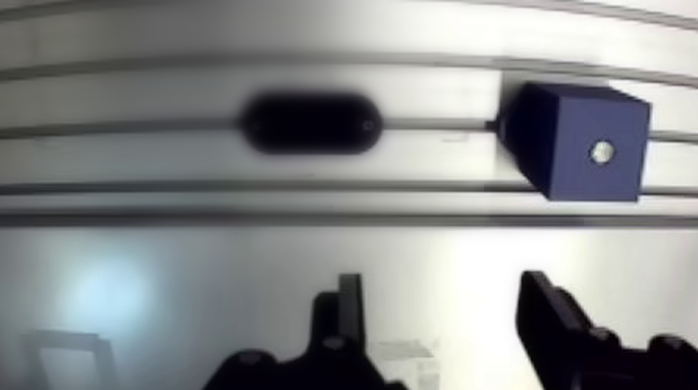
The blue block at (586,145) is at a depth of 393 mm.
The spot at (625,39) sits 436 mm from the camera.
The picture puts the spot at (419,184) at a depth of 478 mm.
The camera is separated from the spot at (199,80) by 439 mm.
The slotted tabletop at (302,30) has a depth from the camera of 429 mm.
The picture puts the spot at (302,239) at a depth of 472 mm.
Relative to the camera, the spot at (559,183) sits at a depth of 401 mm.
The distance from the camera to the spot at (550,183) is 403 mm.
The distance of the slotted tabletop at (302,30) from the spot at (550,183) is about 209 mm.
